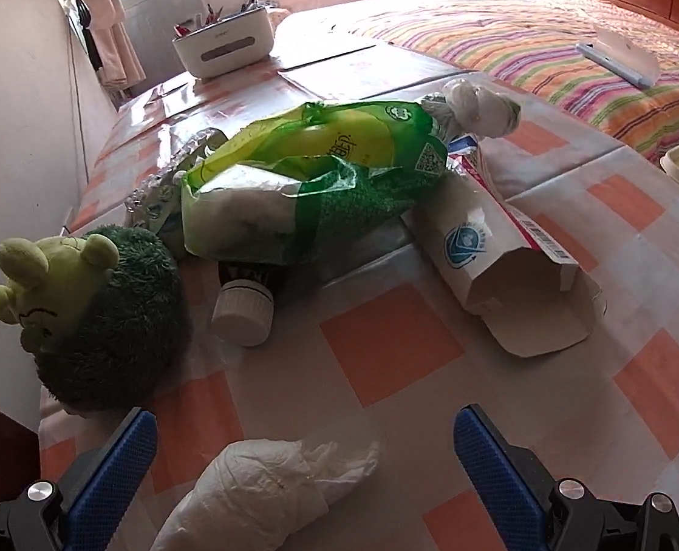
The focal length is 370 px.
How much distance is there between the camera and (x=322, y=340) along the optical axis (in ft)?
0.641

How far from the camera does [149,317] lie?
17.2 centimetres

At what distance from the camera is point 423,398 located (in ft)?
0.535

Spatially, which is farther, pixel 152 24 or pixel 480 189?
pixel 152 24

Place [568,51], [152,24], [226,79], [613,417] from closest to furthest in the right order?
1. [613,417]
2. [568,51]
3. [226,79]
4. [152,24]

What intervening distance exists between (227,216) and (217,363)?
0.275 feet

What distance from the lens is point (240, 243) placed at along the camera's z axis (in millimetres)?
177

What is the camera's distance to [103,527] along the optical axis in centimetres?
5.9

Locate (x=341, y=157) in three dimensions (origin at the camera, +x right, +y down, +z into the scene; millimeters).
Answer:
(2, -65, 200)

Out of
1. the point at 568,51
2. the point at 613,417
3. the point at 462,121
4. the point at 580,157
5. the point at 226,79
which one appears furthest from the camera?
the point at 226,79

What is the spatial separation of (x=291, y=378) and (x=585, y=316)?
6.31 inches

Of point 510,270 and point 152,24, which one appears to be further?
point 152,24

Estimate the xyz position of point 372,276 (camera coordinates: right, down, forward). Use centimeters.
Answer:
(1.9, 0.0, 22.0)

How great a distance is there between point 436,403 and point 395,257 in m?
0.096

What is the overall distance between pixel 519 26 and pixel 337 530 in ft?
3.058

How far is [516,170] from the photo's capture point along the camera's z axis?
268 millimetres

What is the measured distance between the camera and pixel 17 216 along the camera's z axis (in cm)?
48.2

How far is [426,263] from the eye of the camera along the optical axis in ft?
0.720

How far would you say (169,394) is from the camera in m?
0.187

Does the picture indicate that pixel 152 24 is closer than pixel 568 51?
No

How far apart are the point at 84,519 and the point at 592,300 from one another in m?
0.219

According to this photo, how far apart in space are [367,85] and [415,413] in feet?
1.408

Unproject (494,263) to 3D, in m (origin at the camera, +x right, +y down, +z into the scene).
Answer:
(0.067, -0.006, 0.152)
